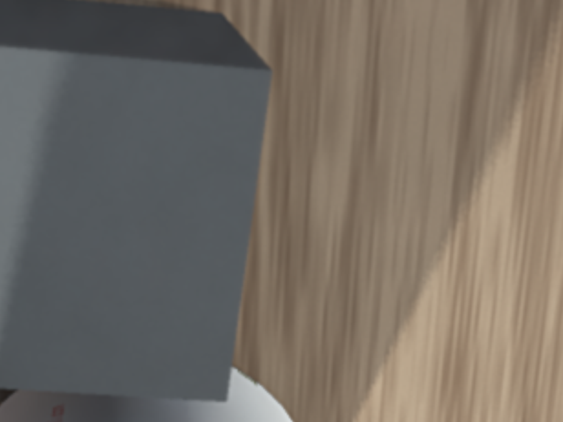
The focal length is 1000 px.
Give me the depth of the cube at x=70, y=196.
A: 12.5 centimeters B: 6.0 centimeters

A: 12.5 centimeters

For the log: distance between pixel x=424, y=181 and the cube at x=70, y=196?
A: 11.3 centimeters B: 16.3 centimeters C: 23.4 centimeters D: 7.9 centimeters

D: 7.9 centimeters

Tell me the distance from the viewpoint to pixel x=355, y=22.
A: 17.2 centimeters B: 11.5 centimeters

A: 17.2 centimeters

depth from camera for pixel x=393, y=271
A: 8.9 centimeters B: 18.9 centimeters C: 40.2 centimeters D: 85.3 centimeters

B: 18.9 centimeters

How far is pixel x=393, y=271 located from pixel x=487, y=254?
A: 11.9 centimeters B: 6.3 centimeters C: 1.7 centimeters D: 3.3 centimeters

C: 1.7 centimeters

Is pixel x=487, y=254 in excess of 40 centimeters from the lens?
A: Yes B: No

B: No

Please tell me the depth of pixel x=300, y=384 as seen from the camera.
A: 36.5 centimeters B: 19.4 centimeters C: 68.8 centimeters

B: 19.4 centimeters

